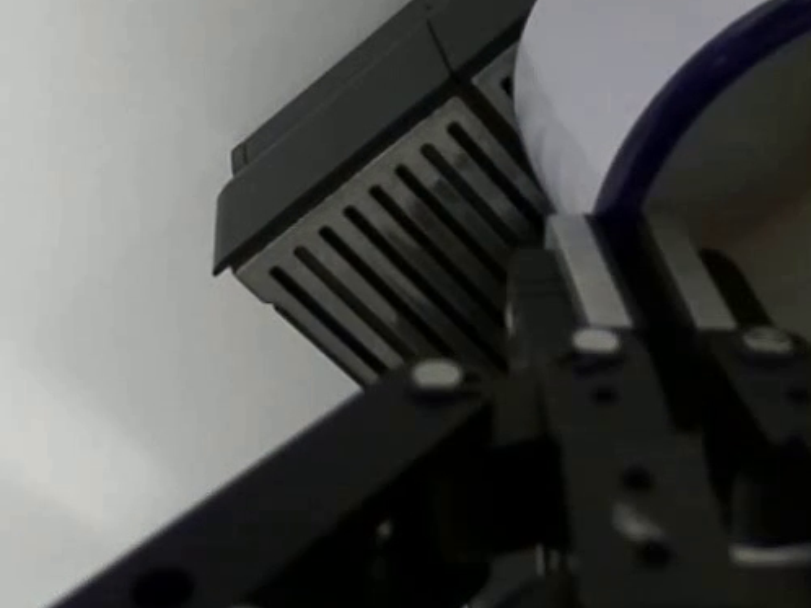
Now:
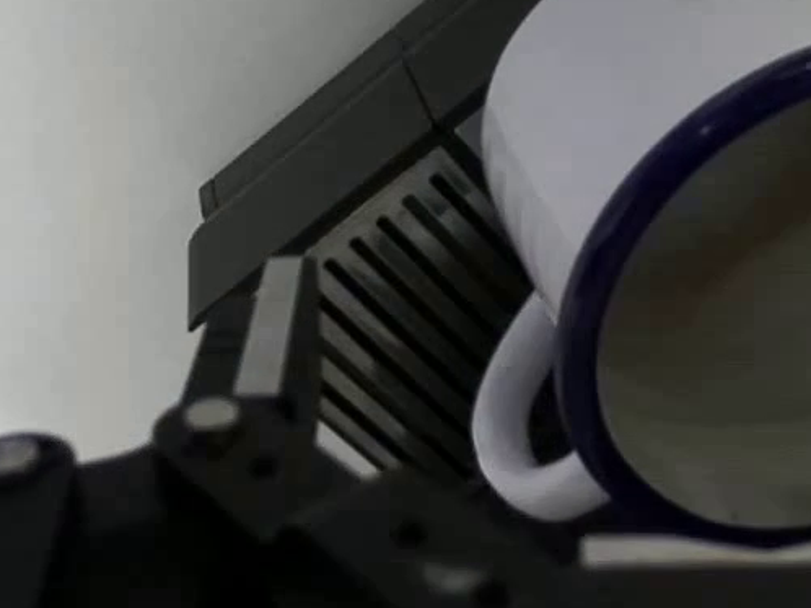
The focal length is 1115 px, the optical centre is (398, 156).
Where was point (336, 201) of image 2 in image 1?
[354, 151]
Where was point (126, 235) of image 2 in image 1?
[160, 196]
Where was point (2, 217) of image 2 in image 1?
[42, 176]
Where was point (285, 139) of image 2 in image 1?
[314, 101]
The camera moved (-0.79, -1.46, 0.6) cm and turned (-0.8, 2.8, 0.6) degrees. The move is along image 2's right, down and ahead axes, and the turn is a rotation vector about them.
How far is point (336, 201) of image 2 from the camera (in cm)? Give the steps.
In image 1: (354, 151)
Lens distortion: small
Corrected for the turn = (354, 151) rotated by (0.8, -2.8, -0.6) degrees = (299, 136)
Shift in y = 136 − 201 = -65 px
Pixels from centre = 136 − 156 = -20 px
Depth = (focal length × move down − pixels from centre × move ahead) / shift = (1115 × (-1.46) − (-20) × 0.6) / (-65) = (-1627.9 − (-12)) / (-65) = -1615.9 / (-65) = 24.9 cm
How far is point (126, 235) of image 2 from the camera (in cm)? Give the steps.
In image 1: (160, 196)
Lens distortion: small
Corrected for the turn = (160, 196) rotated by (0.8, -2.8, -0.6) degrees = (103, 184)
Shift in y = 184 − 235 = -51 px
Pixels from centre = 184 − 156 = 28 px
Depth = (focal length × move down − pixels from centre × move ahead) / shift = (1115 × (-1.46) − 28 × 0.6) / (-51) = (-1627.9 − 16.8) / (-51) = -1644.7 / (-51) = 32.2 cm
